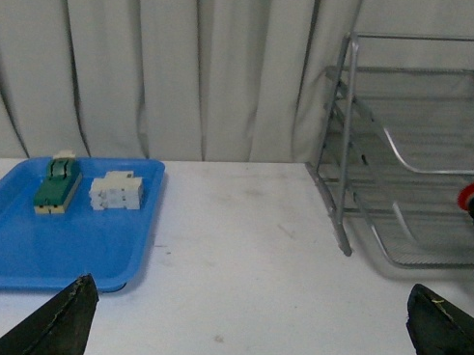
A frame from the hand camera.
Measure the sideways offset of the spot located at (467, 194) from the jaws.
291 mm right
Determine if the end effector, advanced 200 mm along its pointing direction, would still be short of the spot located at (467, 194).
Yep
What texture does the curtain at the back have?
Soft vertical folds
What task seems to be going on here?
The gripper seems to be handling small parts near a blue tray and a rack.
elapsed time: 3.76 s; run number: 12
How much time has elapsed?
3.76 s
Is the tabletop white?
Yes, it is white.
